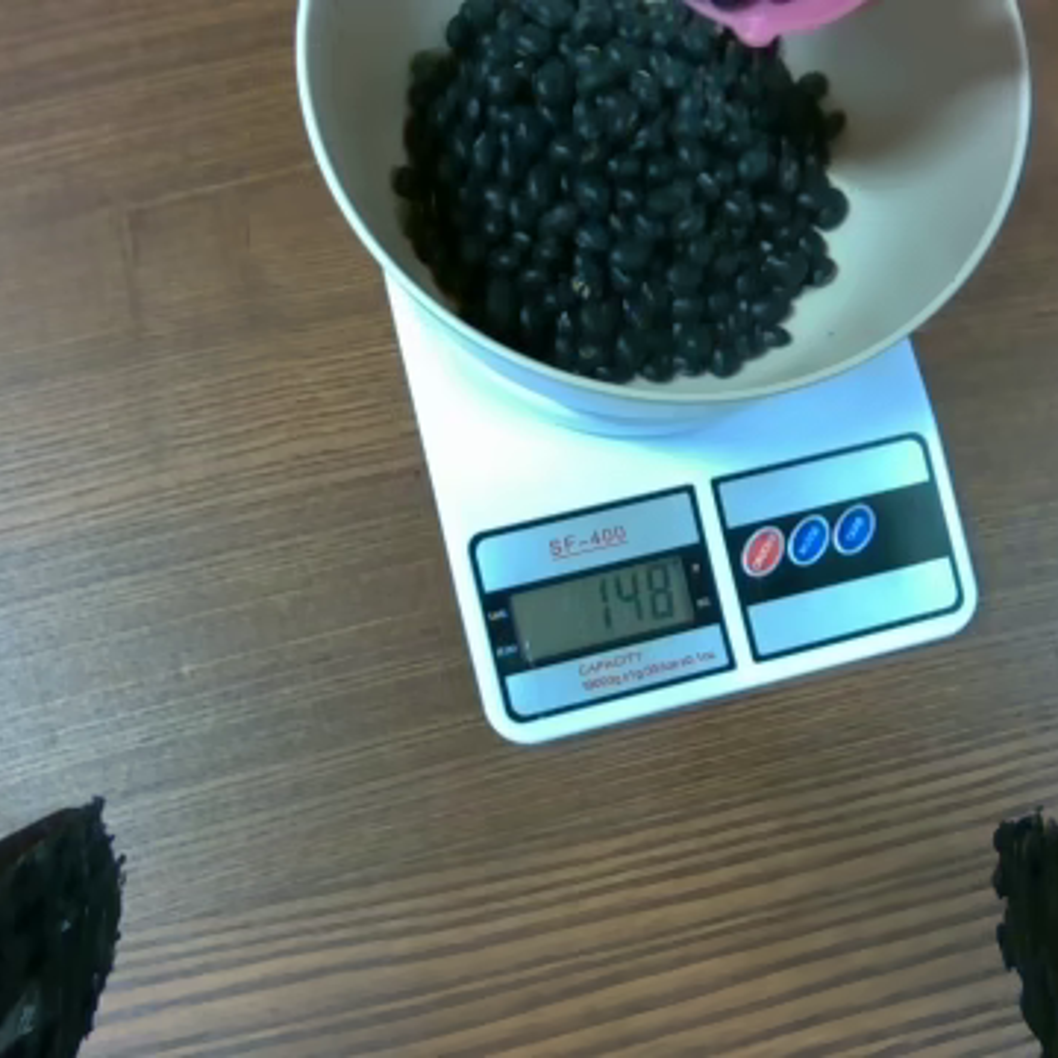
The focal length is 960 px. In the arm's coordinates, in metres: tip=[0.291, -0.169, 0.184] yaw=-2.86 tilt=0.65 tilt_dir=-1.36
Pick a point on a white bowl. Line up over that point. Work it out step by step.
White bowl: at (921, 60)
Where the gripper would land: (542, 770)
Offset right in the image ≈ 0.095 m
Offset up in the image ≈ 0.188 m
Image right, in the arm's axes = (cos(yaw), sin(yaw)) = (cos(-2.86), sin(-2.86)) = (-0.961, -0.278)
Image up, in the arm's axes = (-sin(yaw), cos(yaw)) = (0.278, -0.961)
Move = offset right × image right + offset up × image up = 0.095 × (-0.961, -0.278) + 0.188 × (0.278, -0.961) = (-0.039, -0.207) m
Target = tip + move = (0.291, -0.169) + (-0.039, -0.207) = (0.252, -0.376) m
Length of the move = √((-0.039)² + (-0.207)²) = 0.211 m
Lined up before moving (within 0.02 m)? 0.211 ≥ 0.02, so no
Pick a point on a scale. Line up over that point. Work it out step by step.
Scale: at (700, 562)
Where the gripper would land: (542, 770)
Offset right in the image ≈ 0.044 m
Offset up in the image ≈ 0.060 m
Image right, in the arm's axes = (cos(yaw), sin(yaw)) = (cos(-2.86), sin(-2.86)) = (-0.961, -0.278)
Image up, in the arm's axes = (-sin(yaw), cos(yaw)) = (0.278, -0.961)
Move = offset right × image right + offset up × image up = 0.044 × (-0.961, -0.278) + 0.060 × (0.278, -0.961) = (-0.026, -0.070) m
Target = tip + move = (0.291, -0.169) + (-0.026, -0.070) = (0.265, -0.239) m
Length of the move = √((-0.026)² + (-0.070)²) = 0.075 m
Lined up before moving (within 0.02 m)? 0.075 ≥ 0.02, so no
